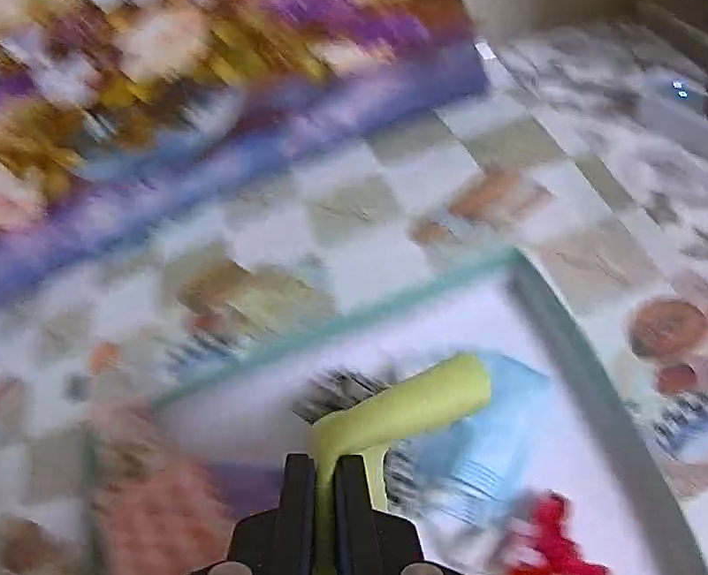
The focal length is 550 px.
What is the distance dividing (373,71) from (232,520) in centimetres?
35.7

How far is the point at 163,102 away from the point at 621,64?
41.3 cm

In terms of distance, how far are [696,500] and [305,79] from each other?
401 mm

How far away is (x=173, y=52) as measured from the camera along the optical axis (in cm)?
39.2

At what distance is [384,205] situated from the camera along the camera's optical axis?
39.6 cm

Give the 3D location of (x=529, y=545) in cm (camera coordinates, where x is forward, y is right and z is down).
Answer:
(22.1, 8.3, 11.7)

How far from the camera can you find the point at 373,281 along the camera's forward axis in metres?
0.356

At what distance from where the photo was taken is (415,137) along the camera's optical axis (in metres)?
0.436

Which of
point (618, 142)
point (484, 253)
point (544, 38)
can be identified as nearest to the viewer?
point (484, 253)

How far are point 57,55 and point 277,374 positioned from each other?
1.052 ft

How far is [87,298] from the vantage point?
0.435 metres

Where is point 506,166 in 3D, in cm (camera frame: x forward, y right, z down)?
(38.8, 11.4, -9.1)

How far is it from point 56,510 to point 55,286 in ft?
0.762

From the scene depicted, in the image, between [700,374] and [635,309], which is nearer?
[700,374]

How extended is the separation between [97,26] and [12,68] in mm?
84

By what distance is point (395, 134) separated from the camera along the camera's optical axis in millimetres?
447

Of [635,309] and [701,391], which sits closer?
[701,391]

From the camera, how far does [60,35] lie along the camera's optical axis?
36.3 cm

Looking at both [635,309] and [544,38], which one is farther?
[544,38]

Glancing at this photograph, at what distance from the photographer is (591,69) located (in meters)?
0.441

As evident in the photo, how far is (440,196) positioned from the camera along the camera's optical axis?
38.6 centimetres

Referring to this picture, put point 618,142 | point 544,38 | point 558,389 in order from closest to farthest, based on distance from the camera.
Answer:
point 558,389, point 618,142, point 544,38

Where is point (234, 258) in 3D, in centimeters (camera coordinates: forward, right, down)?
(40.7, -9.1, -2.3)
